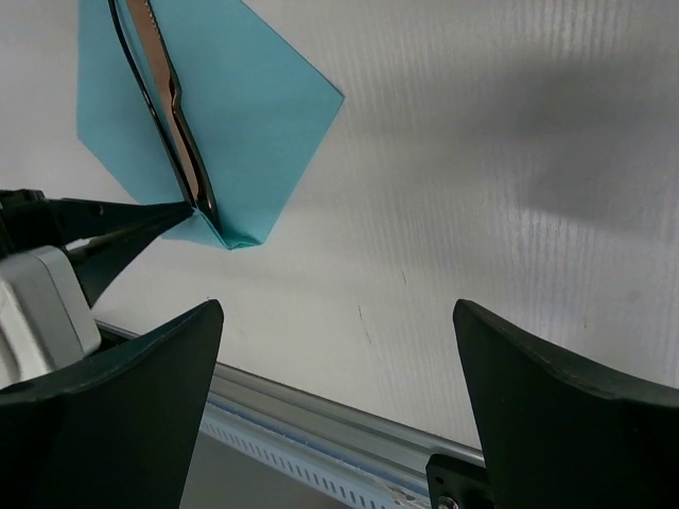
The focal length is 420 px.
Which one is less deep in the scene, point (115,106) or point (390,133)? Reply in plain English. Point (390,133) is closer to the camera.
Between point (236,220) and point (376,282), what's closest to the camera? Reply in plain English. Going with point (376,282).
Along the optical axis, what's the offset from point (601,22) to point (186,171)? Reply in plain English. by 149 mm
Distance between point (390,133) and point (236,220) please
Reply in plain English. Straight line: 138 mm.
If you stretched a string from point (376,282) straight to point (601,22), how long would it be? Reply in plain English. Roughly 158 mm.
What distance separates point (157,463) from the camera? Reply in plain English. I'd say 97 mm.
